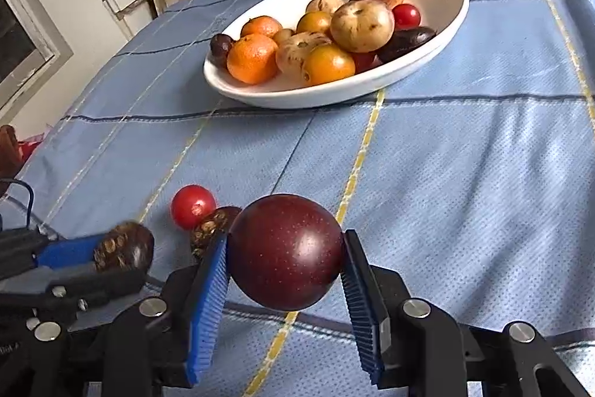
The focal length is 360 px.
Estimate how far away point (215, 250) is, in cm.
10.7
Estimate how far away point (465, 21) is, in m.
0.293
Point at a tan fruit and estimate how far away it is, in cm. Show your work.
Position in the image: (291, 54)
Edge pixels: (282, 72), (315, 32)
Size in the image = sqrt((315 - 282)**2 + (72 - 32)**2) = 52 px
Physical size ~ 4.3 cm
Distance from the camera = focal length * physical size / size in the image = 360 * 4.3 / 52 = 29.8 cm
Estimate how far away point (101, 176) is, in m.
0.339
